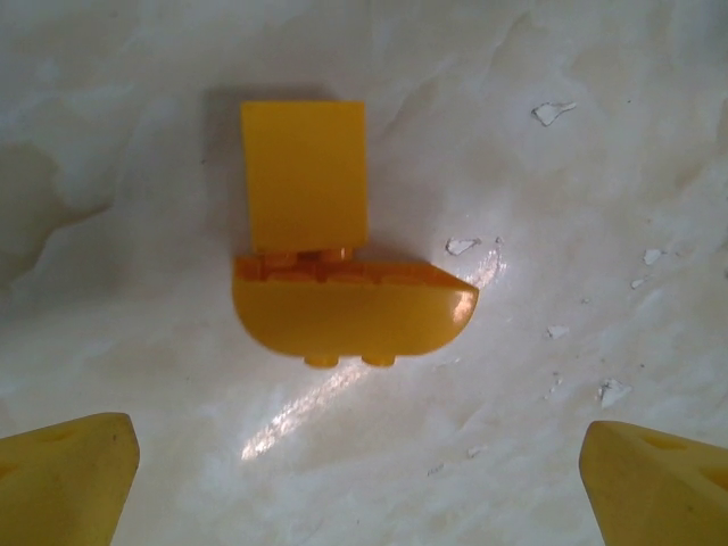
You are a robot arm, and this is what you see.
Operator: With y measured upward from the image's bottom edge, which of the rounded yellow lego at (353, 309) or the square yellow lego at (305, 176) comes first when sorting by y descending?
Robot: the square yellow lego
Operator: If the photo were rotated 90 degrees clockwise, which would be further left: the square yellow lego at (305, 176) or the rounded yellow lego at (353, 309)?
Robot: the rounded yellow lego
